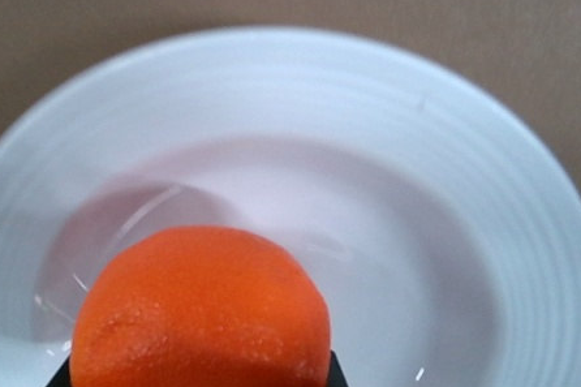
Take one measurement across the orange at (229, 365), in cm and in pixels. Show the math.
Real size ≈ 6.3 cm
Edges: (73, 341), (325, 380)
Size in pixels = √((325 − 73)² + (380 − 341)²) = 255 px
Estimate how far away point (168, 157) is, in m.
0.163
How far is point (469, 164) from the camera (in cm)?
15.1
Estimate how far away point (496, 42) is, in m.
0.158
